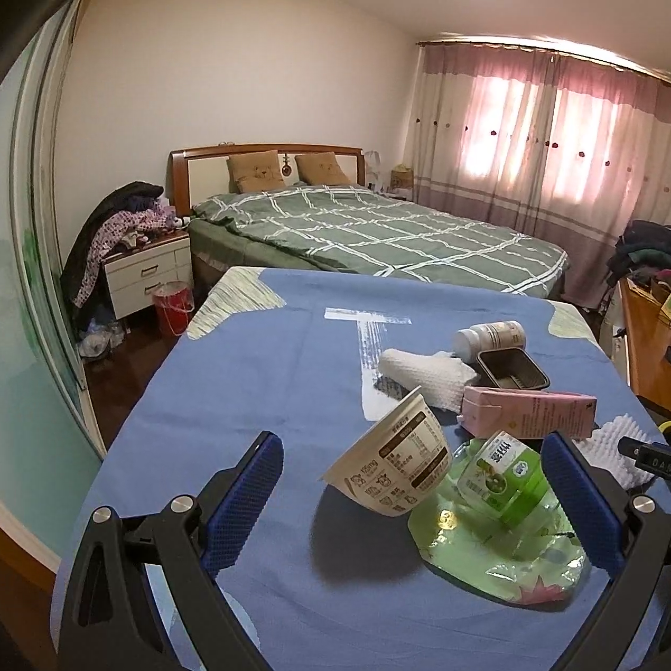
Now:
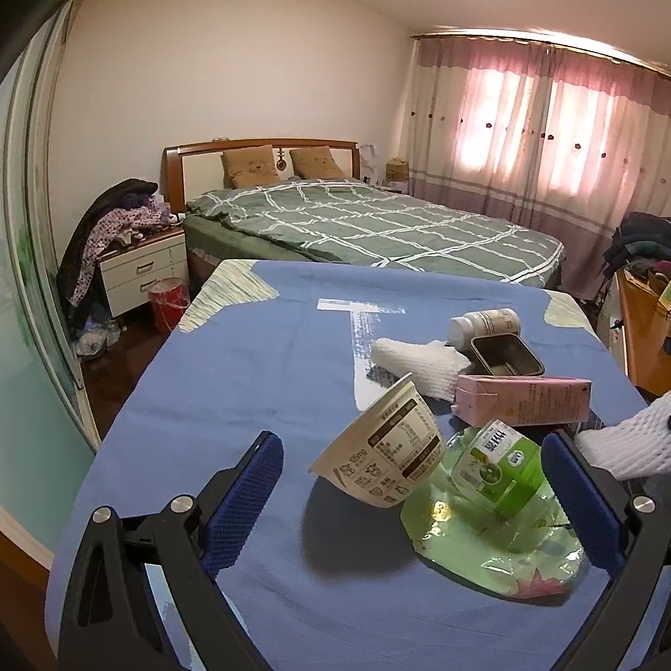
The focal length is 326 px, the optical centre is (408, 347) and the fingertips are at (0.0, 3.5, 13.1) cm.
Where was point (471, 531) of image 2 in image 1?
[475, 539]
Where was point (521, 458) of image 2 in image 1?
[525, 469]
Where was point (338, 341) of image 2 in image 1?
[345, 351]
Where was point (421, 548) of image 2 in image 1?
[428, 556]
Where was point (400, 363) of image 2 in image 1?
[407, 374]
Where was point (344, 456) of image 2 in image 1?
[355, 467]
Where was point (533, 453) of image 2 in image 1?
[537, 465]
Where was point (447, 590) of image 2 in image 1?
[452, 596]
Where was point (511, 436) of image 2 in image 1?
[516, 447]
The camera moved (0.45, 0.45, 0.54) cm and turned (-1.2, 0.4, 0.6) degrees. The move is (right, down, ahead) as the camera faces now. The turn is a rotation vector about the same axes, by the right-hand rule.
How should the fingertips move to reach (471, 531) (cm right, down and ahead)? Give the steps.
Same point in image 1: (475, 539)
Lens distortion: too large to triangulate
Estimated depth: about 19.8 cm
Right of the camera: about 4.4 cm
Down from the camera: about 12.8 cm
From the fingertips = (right, down, depth) - fingertips = (4.4, 12.8, 19.8) - (0.0, 3.5, 13.1) = (4.4, 9.3, 6.7) cm
Between the fingers? no
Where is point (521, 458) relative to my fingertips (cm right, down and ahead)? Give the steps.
Same point in image 1: (525, 469)
Lens distortion: too large to triangulate
Estimated depth: about 20.0 cm
Right of the camera: about 7.5 cm
Down from the camera: about 7.4 cm
From the fingertips = (right, down, depth) - fingertips = (7.5, 7.4, 20.0) - (0.0, 3.5, 13.1) = (7.5, 3.9, 6.9) cm
Between the fingers? no
